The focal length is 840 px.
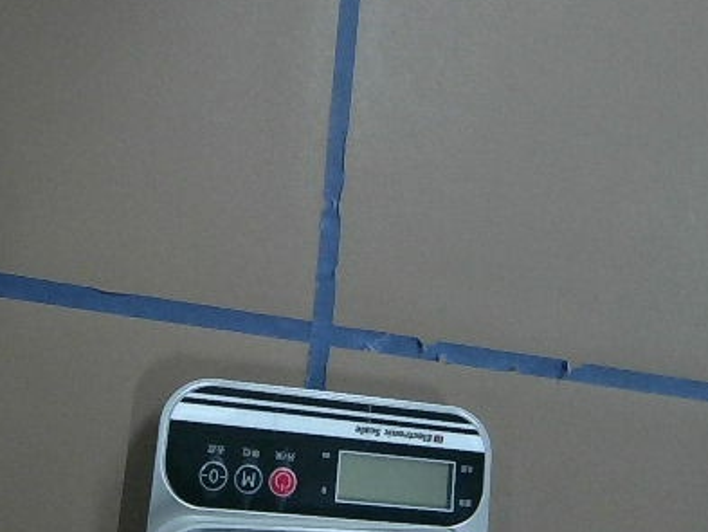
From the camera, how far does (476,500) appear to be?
1.217ft

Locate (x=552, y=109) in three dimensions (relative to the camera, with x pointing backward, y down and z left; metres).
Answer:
(-0.444, -0.080, -0.101)

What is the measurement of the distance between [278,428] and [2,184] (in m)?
0.153

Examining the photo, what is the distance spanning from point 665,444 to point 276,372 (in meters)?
0.207

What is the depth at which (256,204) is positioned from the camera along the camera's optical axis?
1.238 ft

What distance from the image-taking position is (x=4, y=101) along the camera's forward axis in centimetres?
34.4

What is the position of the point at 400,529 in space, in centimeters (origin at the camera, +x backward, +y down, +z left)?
(-35.7, 11.2, -2.0)

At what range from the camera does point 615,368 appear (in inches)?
17.01

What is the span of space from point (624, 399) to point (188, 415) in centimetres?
22.4

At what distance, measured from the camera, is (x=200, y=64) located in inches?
14.90

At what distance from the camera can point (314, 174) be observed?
0.390 metres

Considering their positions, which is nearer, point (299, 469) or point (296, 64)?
point (299, 469)

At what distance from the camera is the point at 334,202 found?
0.391 meters

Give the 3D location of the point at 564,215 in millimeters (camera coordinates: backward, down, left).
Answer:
(-436, -25, -106)

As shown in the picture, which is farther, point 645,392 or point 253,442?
point 645,392

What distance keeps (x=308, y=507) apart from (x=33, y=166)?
183mm

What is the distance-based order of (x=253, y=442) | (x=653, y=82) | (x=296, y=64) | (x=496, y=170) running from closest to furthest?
(x=253, y=442) < (x=296, y=64) < (x=496, y=170) < (x=653, y=82)

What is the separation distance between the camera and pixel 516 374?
0.411m

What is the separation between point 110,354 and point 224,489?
0.241 ft

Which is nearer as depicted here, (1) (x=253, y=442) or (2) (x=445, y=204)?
(1) (x=253, y=442)

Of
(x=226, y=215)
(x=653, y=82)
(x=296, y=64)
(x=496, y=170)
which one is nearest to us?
(x=226, y=215)

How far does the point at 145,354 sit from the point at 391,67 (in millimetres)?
183

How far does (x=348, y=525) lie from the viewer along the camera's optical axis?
0.348 meters
